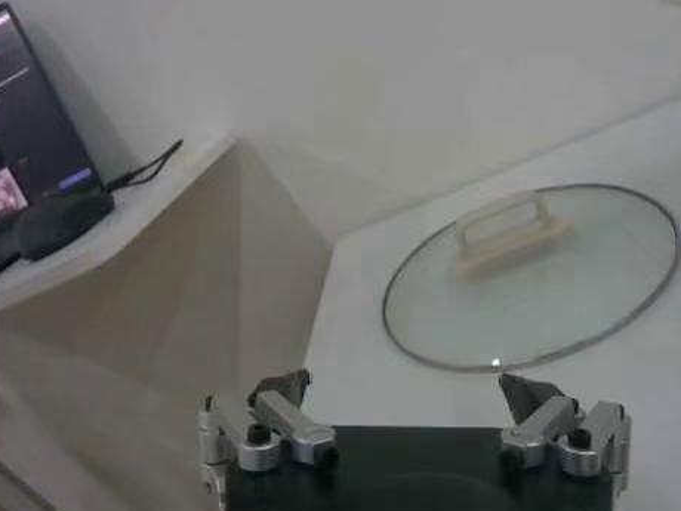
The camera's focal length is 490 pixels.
which one is more distant the surface at (x=299, y=231) or the surface at (x=42, y=332) -> It would be the surface at (x=42, y=332).
which one is more distant the surface at (x=197, y=476) or the surface at (x=437, y=270) -> It would be the surface at (x=197, y=476).
which one is more distant the surface at (x=505, y=495) or the surface at (x=471, y=283) -> It would be the surface at (x=471, y=283).
